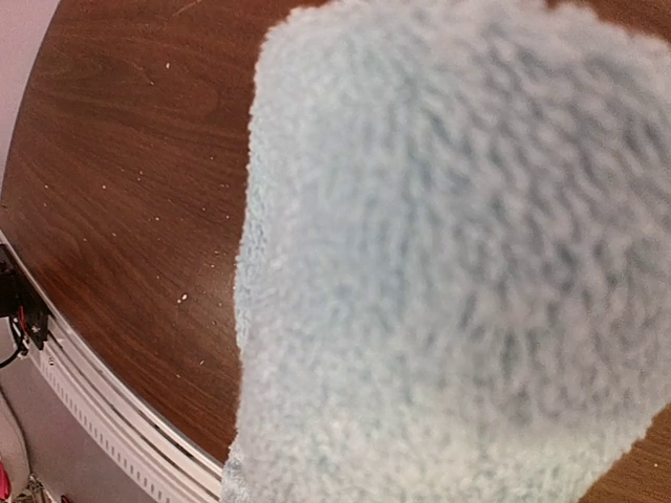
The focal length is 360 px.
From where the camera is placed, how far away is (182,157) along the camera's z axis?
0.24 m

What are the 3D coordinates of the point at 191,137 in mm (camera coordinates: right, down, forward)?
(-112, -84, 241)

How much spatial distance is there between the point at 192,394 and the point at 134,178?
0.612ft

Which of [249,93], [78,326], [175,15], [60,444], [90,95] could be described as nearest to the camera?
[249,93]

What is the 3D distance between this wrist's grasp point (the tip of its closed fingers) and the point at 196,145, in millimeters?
225

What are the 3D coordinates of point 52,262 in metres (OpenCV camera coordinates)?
(-0.338, 0.015, 0.322)

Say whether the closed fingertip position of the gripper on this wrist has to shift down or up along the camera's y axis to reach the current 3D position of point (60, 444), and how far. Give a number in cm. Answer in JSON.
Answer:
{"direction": "down", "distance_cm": 23.7}

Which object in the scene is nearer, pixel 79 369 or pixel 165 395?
pixel 165 395

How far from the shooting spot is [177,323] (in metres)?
0.26

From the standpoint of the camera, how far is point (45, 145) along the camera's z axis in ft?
1.06

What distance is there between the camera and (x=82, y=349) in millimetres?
310

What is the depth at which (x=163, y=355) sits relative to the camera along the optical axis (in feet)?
0.86

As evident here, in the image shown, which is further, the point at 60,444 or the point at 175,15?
the point at 60,444

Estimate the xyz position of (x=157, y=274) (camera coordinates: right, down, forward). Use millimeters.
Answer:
(-146, 20, 259)

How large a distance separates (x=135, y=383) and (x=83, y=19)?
17.31 inches

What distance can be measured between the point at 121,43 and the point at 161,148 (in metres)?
0.15

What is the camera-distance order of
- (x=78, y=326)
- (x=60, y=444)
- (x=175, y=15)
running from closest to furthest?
(x=175, y=15) → (x=78, y=326) → (x=60, y=444)

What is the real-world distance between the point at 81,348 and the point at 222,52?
33.5 centimetres

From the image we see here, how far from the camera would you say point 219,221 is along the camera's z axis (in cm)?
23.6

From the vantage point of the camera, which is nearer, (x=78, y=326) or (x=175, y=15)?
(x=175, y=15)

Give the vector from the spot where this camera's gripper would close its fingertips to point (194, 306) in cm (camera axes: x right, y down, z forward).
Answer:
(-11.1, -1.2, 15.6)

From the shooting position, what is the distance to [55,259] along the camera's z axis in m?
0.32

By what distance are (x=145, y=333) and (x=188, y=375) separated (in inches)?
2.21

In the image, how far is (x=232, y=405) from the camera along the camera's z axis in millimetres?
243

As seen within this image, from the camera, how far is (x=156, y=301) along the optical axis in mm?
261
